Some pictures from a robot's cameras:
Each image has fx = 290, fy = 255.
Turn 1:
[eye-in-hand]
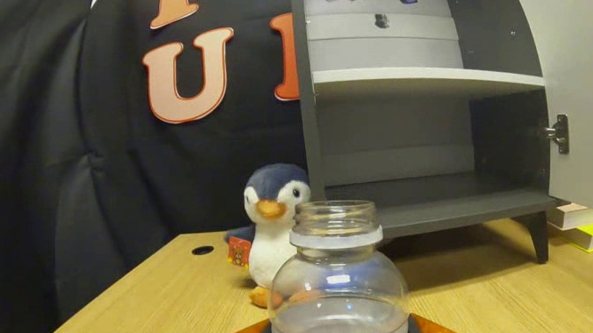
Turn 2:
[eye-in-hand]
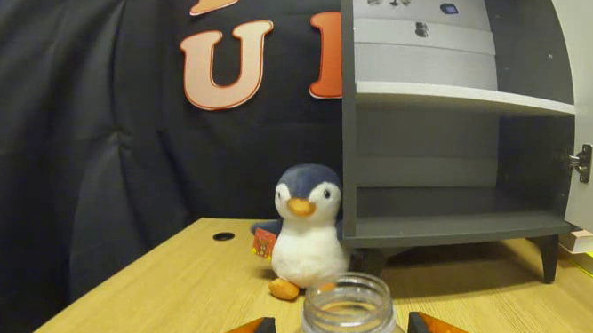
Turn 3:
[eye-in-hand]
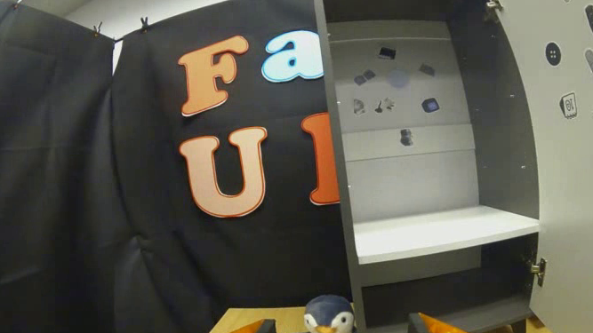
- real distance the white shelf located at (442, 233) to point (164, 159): 952 millimetres
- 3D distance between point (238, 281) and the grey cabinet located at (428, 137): 816 millimetres
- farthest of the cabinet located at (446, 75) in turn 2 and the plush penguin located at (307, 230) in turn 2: the cabinet
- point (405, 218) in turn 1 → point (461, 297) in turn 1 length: 168 millimetres
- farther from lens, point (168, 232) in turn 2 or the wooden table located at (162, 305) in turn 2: point (168, 232) in turn 2
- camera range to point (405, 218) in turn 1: 346 millimetres
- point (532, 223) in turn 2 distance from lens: 308 millimetres
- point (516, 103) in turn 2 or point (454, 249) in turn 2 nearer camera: point (516, 103) in turn 2
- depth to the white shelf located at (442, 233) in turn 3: 438 millimetres
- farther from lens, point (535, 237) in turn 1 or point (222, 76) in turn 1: point (222, 76) in turn 1
